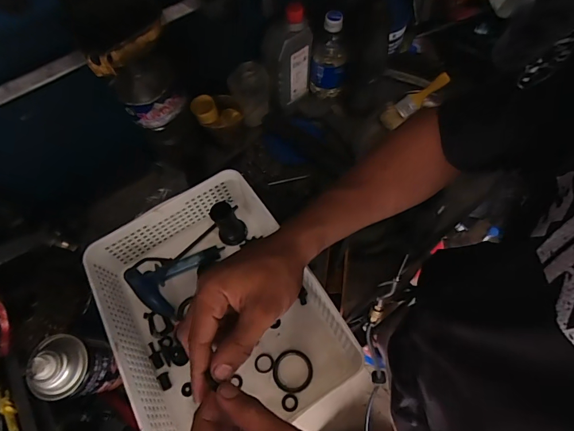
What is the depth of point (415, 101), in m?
0.693
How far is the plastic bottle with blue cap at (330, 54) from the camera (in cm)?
67.8
